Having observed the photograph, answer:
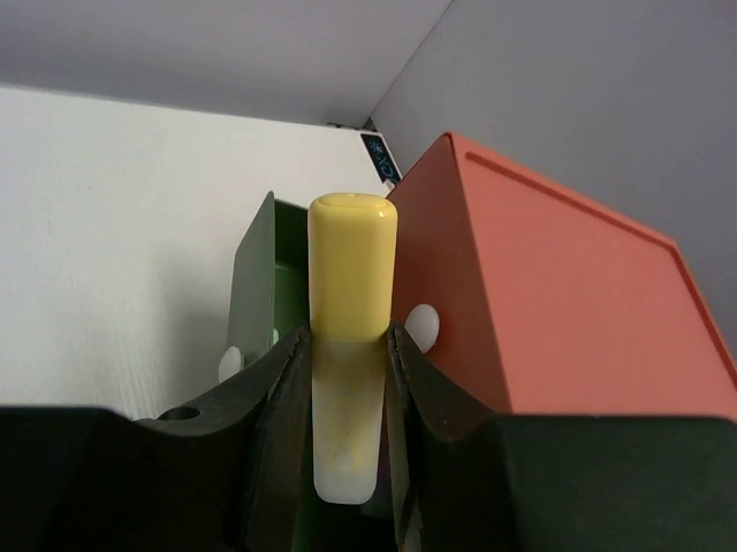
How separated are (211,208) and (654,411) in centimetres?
35.0

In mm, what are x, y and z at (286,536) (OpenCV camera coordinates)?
(-17, 52, 92)

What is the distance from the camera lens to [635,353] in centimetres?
21.3

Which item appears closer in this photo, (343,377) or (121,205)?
(343,377)

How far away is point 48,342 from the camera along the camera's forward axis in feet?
0.919

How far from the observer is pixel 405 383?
3.68 inches

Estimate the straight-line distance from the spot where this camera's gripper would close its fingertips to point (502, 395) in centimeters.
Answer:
5.7

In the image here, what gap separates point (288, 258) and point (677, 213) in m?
0.306

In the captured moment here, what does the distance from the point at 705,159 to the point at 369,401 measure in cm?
34.6

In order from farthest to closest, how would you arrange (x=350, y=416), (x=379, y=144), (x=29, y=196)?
1. (x=379, y=144)
2. (x=29, y=196)
3. (x=350, y=416)

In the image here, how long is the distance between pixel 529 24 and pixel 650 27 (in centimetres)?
11.3

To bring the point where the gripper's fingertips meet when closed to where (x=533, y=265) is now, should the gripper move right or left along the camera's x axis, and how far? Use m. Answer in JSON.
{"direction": "right", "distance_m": 0.080}

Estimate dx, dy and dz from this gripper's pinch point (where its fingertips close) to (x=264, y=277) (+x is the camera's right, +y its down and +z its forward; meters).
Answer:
(-0.045, -0.019, 0.073)

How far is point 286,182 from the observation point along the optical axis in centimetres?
45.4

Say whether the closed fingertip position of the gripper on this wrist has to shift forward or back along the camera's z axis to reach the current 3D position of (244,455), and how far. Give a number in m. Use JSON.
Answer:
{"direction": "back", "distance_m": 0.089}

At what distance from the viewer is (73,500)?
0.102 ft

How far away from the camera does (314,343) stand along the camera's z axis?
0.133 m

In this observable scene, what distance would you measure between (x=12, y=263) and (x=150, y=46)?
0.241 metres

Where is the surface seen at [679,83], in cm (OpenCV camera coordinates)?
(23.9, -15.4, 34.3)

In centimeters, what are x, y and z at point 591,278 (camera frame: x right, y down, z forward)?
(11.1, -0.2, 22.4)

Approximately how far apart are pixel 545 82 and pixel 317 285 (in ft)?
1.316

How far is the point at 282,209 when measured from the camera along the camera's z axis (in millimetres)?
253

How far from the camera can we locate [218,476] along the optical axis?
0.170 feet

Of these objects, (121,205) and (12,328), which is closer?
(12,328)

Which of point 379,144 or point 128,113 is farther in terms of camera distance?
point 379,144

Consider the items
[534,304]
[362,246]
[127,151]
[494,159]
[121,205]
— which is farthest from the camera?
[127,151]

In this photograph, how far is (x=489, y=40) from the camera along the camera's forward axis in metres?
0.466
